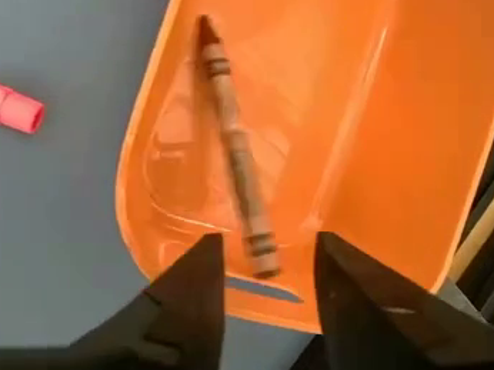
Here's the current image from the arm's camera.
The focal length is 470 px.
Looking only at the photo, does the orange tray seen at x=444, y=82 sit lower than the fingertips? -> No
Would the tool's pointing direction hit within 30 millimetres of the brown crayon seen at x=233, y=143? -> Yes
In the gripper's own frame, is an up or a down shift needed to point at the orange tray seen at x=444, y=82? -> Up
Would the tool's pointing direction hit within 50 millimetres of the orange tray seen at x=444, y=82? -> No
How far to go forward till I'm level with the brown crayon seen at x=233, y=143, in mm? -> 61 millimetres
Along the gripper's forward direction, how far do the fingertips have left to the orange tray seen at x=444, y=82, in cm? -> 6.9 centimetres
